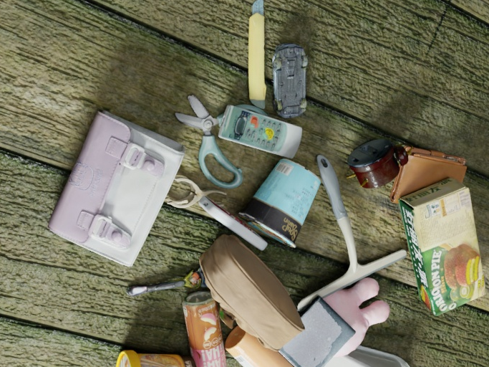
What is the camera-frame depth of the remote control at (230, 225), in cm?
107.3
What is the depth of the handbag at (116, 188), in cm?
99.0
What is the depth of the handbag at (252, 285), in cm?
107.6
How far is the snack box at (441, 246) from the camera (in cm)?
121.0
